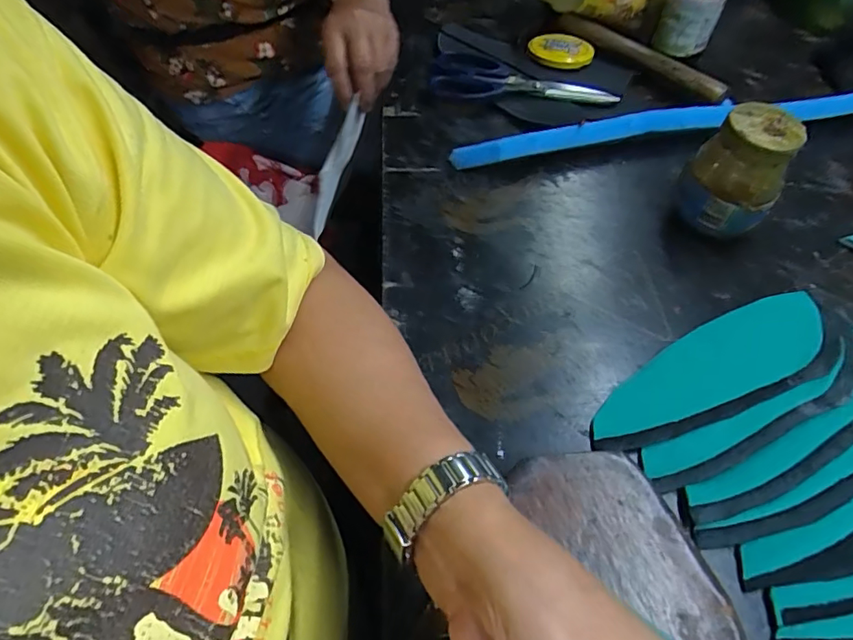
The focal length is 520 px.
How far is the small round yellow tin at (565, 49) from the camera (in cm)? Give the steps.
Opposite edges: (527, 44), (593, 58)
Real size ≈ 7.3 cm
Size in the image = √((593 − 527)² + (58 − 44)²) = 67 px
Distance from the camera = focal length × real size ÷ size in the image = 520 × 7.3 ÷ 67 = 56.7 cm
